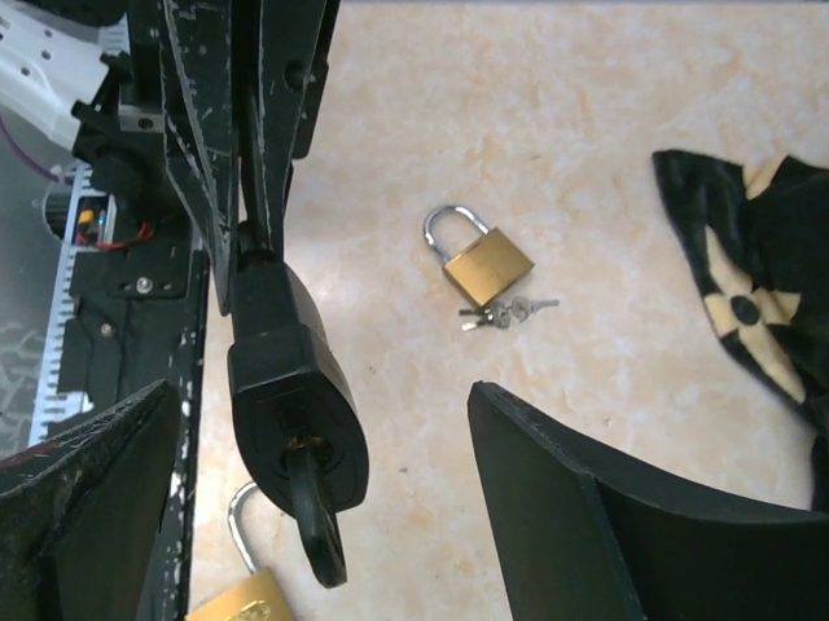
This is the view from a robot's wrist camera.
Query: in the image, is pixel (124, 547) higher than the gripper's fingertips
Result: No
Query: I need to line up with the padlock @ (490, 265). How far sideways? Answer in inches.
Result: Right: 5.3 in
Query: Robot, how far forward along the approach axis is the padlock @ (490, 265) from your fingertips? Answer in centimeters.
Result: Approximately 27.1 cm
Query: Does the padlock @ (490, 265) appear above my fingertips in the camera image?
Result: Yes
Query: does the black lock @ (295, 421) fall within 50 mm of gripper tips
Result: Yes
